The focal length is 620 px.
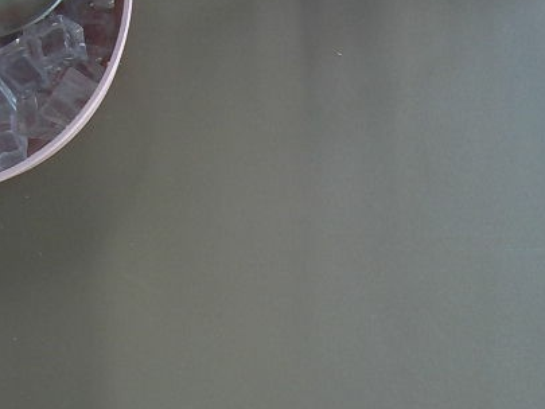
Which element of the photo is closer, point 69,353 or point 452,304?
point 69,353

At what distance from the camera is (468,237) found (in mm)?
399

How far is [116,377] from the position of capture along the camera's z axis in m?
0.369

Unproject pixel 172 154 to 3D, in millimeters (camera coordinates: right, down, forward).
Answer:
(-61, -31, 381)

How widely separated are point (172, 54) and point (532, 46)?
0.735ft

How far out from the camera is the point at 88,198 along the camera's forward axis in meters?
0.373

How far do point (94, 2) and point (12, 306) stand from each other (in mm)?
185

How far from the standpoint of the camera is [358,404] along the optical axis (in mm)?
385

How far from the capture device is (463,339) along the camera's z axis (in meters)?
0.395

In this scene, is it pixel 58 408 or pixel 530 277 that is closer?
pixel 58 408

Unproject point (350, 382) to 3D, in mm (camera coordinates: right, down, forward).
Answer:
(48, 110, 385)

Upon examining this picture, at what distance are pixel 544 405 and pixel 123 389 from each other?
262 mm

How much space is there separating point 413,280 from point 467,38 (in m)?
0.155

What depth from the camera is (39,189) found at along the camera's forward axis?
14.57 inches

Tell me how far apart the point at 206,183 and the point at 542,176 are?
210 mm

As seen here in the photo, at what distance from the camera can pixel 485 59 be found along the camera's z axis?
40.6 cm

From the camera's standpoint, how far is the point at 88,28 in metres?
0.314

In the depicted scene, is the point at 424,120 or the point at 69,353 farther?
the point at 424,120

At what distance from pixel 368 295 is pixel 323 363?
0.051 m

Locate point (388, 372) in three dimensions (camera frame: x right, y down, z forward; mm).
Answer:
(71, 104, 388)

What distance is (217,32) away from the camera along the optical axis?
15.28 inches
